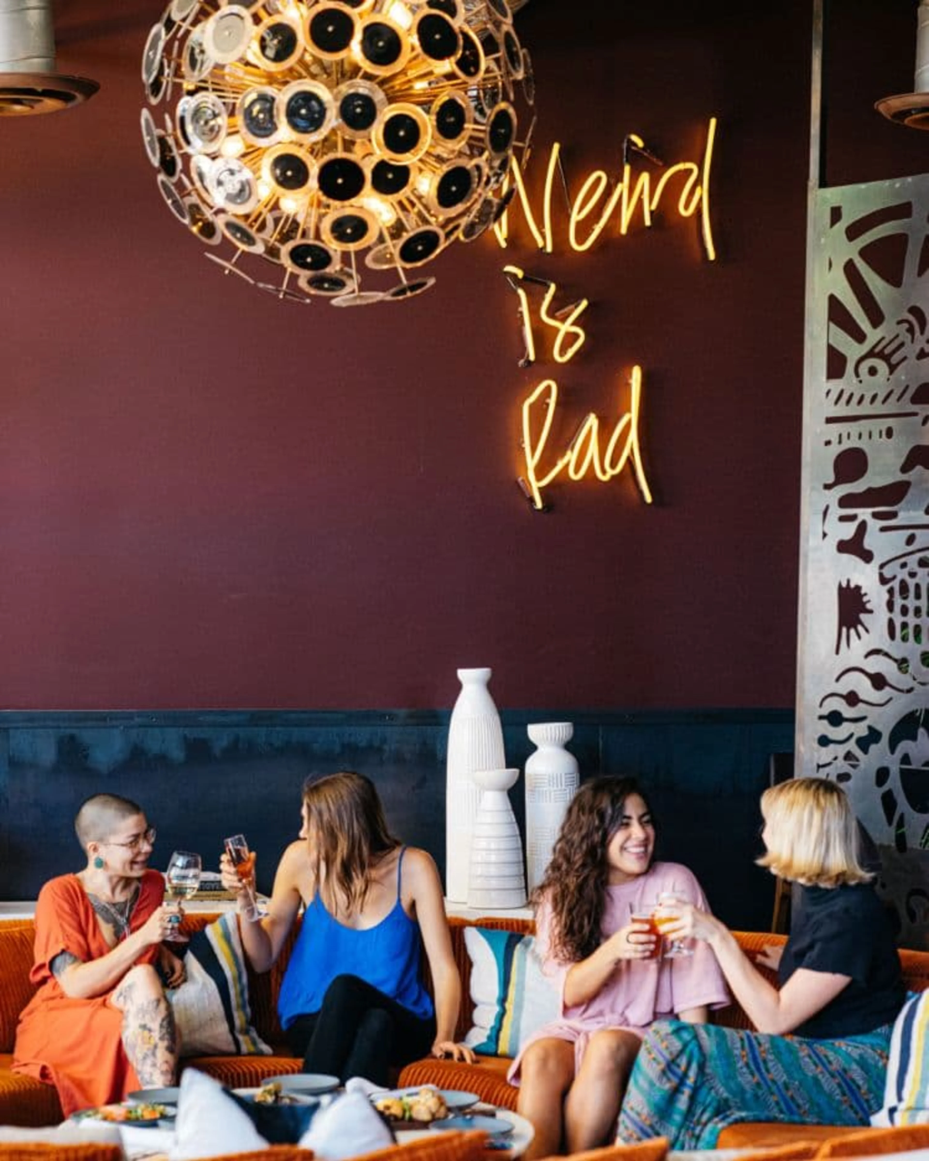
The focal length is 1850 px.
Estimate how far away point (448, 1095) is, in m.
4.492
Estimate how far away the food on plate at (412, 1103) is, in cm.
435.2
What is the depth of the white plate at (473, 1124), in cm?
432.8
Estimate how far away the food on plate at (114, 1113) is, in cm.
432.0
